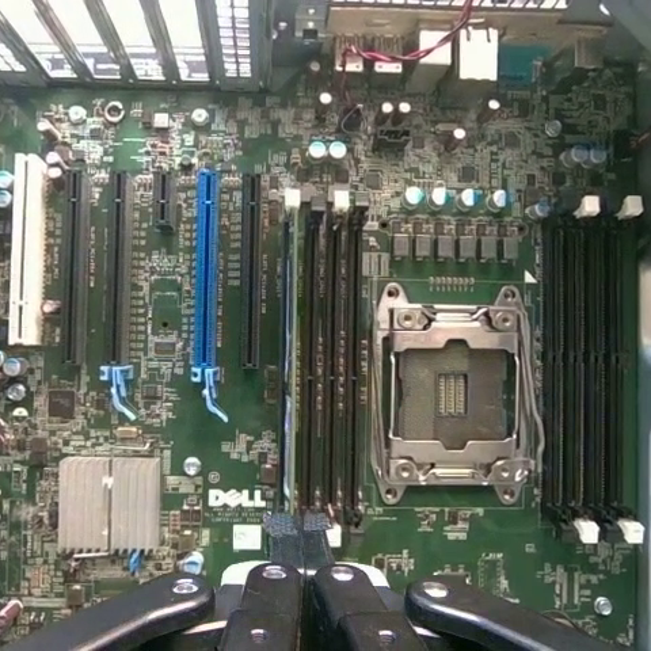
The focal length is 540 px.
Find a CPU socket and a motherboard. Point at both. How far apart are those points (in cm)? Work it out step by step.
CPU socket: at (453, 410), depth ≈ 25.4 cm
Motherboard: at (308, 297), depth ≈ 25.5 cm
Gap across the image ≈ 8.8 cm
Depth gap = 25.5 - 25.4 = 0.1 cm
Straight-line distance = √(gap across the image² + depth gap²) = √(8.8² + 0.1²) = 8.8 cm
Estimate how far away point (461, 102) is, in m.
0.26
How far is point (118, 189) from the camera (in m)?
0.25
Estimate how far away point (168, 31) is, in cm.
21.3
